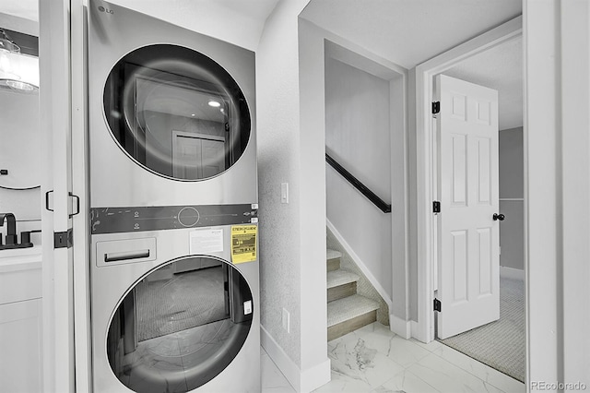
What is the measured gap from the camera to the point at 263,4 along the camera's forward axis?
1638 mm

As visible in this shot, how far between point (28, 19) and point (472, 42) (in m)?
2.52

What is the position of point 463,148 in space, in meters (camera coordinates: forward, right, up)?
(2.03, 1.38, 0.40)

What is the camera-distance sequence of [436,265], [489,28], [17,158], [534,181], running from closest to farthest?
[534,181] < [17,158] < [489,28] < [436,265]

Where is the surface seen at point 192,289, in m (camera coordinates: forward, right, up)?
(1.12, -0.47, -0.42)

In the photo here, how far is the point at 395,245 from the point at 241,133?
158cm

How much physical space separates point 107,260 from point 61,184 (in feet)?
1.09

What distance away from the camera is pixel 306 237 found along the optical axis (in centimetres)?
143

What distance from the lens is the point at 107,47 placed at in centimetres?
95

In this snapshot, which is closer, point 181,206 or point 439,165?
point 181,206

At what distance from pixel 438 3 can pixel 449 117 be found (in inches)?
33.3

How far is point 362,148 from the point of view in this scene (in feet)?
8.04

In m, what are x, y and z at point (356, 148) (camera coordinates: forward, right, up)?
(2.52, 0.63, 0.49)

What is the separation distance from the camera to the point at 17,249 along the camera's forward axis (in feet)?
3.69

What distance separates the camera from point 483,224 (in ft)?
6.91

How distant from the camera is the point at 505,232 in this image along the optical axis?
3.79 metres

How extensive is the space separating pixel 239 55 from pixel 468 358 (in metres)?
2.38

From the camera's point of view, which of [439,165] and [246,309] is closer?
[246,309]

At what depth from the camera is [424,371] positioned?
158 centimetres

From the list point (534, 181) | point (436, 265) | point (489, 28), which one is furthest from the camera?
point (436, 265)

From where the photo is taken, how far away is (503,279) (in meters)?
3.48

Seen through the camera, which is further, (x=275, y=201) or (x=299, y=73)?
(x=275, y=201)

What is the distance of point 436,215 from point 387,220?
386 millimetres
